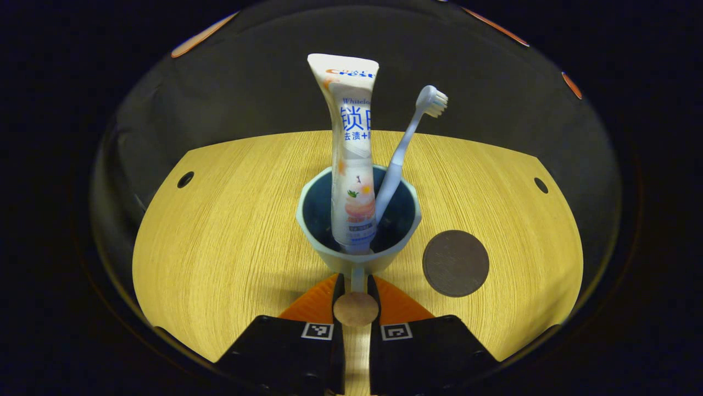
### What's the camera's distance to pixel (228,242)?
From where the picture was taken, pixel (228,242) is about 189mm away.

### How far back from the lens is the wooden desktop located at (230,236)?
The depth of the wooden desktop located at (230,236) is 194mm.

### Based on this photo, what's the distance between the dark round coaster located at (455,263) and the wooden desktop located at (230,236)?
The vector from the dark round coaster located at (455,263) to the wooden desktop located at (230,236) has a length of 287mm.

